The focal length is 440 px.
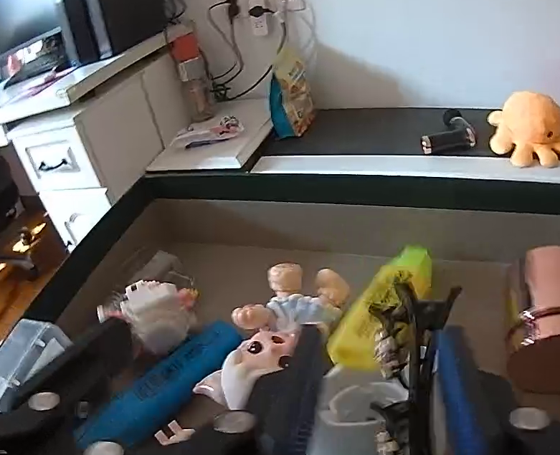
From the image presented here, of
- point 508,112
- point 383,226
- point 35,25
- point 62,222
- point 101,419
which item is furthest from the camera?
point 35,25

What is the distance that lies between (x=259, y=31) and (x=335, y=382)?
3.922 feet

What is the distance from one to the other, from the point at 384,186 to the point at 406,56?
3.284 feet

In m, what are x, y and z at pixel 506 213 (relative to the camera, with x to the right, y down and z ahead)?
(0.117, -0.007, 0.209)

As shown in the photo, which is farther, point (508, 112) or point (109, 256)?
point (508, 112)

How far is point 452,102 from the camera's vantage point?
1.117 meters

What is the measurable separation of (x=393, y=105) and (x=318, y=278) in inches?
43.10

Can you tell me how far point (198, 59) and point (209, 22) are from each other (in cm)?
12.2

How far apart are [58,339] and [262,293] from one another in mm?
118

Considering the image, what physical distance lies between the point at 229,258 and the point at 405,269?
0.119 m

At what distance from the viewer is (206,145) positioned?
112.6 cm

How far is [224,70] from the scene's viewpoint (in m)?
1.280

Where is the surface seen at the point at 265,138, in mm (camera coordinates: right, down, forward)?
(-42, -233, 1158)

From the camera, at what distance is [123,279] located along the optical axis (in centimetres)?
26.9

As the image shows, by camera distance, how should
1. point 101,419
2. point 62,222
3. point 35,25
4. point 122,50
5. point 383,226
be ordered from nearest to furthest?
1. point 101,419
2. point 383,226
3. point 122,50
4. point 62,222
5. point 35,25

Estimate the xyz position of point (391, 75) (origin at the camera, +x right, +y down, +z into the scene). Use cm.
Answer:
(29.2, -42.0, 113.7)

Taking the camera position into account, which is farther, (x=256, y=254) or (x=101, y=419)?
(x=256, y=254)

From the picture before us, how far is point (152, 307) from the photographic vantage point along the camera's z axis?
0.214 metres

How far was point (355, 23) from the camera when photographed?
1081 mm

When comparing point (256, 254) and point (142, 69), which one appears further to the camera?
point (142, 69)

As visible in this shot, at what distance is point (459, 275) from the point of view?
227 mm

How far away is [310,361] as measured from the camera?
0.104m

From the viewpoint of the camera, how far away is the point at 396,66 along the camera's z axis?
3.656 ft
